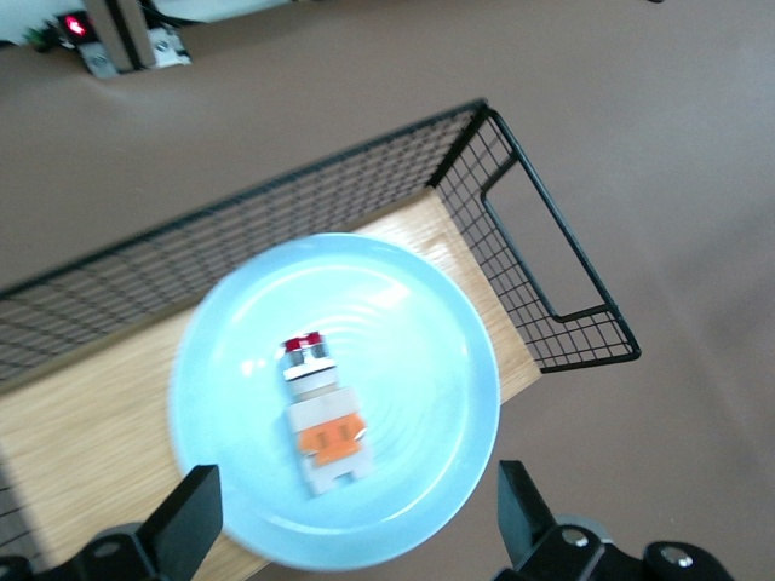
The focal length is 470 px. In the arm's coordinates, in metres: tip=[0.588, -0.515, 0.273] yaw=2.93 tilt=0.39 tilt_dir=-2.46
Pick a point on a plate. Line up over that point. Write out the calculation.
Plate: at (407, 339)
Where the gripper would land: (325, 444)
Gap right in the picture ≈ 0.054 m
Gap up in the picture ≈ 0.064 m
Picture right, in the arm's axes = (cos(yaw), sin(yaw)) = (cos(2.93), sin(2.93)) = (-0.978, 0.210)
Picture up, in the arm's axes = (-sin(yaw), cos(yaw)) = (-0.210, -0.978)
Move = gap right · picture right + gap up · picture up = 0.054 · (-0.978, 0.210) + 0.064 · (-0.210, -0.978) = (-0.066, -0.051) m
Goal = tip + move = (0.588, -0.515) + (-0.066, -0.051) = (0.522, -0.566) m
Length of the move = √((-0.066)² + (-0.051)²) = 0.083 m
Lined up before the move (within 0.02 m)? 0.083 ≥ 0.02, so no
